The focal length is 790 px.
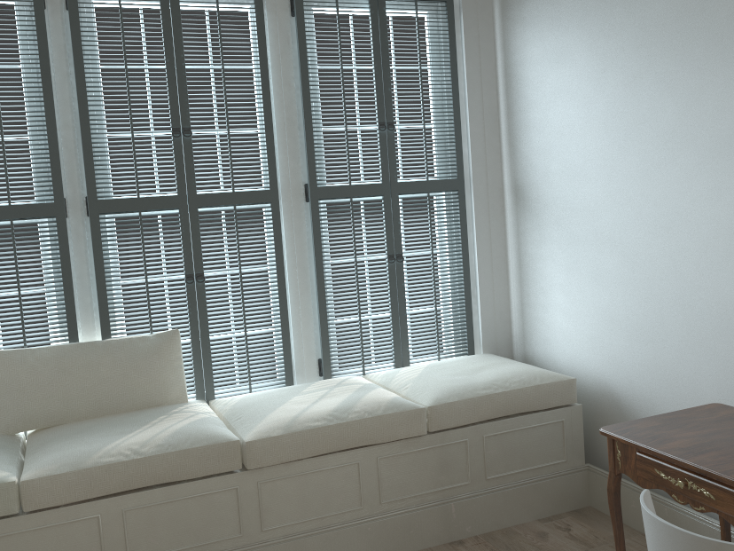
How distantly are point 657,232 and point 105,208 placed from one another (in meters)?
2.37

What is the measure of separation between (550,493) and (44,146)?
2.74 metres

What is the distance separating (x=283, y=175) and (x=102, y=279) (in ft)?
3.21

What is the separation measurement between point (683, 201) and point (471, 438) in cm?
132

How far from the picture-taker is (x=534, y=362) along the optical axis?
163 inches

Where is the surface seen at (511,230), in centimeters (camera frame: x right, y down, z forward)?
(78, -24, 423)

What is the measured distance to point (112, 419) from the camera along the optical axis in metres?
3.36

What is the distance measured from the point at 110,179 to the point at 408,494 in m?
1.92

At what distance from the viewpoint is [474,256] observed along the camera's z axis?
14.0 feet

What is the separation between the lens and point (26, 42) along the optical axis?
343 centimetres

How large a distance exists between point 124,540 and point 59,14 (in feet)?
7.29

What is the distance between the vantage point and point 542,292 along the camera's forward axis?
4017 mm

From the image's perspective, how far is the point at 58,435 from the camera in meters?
3.22

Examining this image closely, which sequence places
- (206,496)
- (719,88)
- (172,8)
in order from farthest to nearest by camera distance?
(172,8) → (206,496) → (719,88)

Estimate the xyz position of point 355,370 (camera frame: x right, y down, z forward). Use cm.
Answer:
(-6, 48, 402)

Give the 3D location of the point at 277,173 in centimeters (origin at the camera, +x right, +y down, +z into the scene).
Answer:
(-44, -50, 387)

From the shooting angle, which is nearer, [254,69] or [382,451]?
[382,451]

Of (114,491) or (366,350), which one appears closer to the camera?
(114,491)

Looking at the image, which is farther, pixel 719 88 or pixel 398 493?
pixel 398 493

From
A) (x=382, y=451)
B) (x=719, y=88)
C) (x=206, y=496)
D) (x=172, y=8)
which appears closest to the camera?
(x=719, y=88)

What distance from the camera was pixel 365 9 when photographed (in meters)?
3.98

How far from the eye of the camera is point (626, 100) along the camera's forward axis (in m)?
3.29

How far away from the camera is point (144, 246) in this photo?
3595 mm
